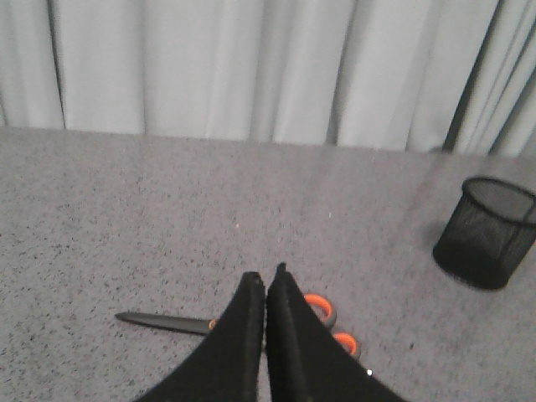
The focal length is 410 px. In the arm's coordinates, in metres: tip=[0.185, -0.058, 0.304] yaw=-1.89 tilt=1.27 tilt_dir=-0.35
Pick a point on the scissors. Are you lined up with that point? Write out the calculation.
Scissors: at (168, 322)
Going straight down, the gripper lands: below the image
Error right in the image ≈ -0.050 m
Error up in the image ≈ 0.128 m
Image right, in the arm's axes = (cos(yaw), sin(yaw)) = (cos(-1.89), sin(-1.89)) = (-0.314, -0.949)
Image up, in the arm's axes = (-sin(yaw), cos(yaw)) = (0.949, -0.314)
Move = error right × image right + error up × image up = -0.050 × (-0.314, -0.949) + 0.128 × (0.949, -0.314) = (0.137, 0.007) m
New position = tip + move = (0.185, -0.058) + (0.137, 0.007) = (0.322, -0.051) m
Length of the move = √(0.137² + 0.007²) = 0.137 m
Lined up (within 0.02 m)? 0.137 ≥ 0.02, so no
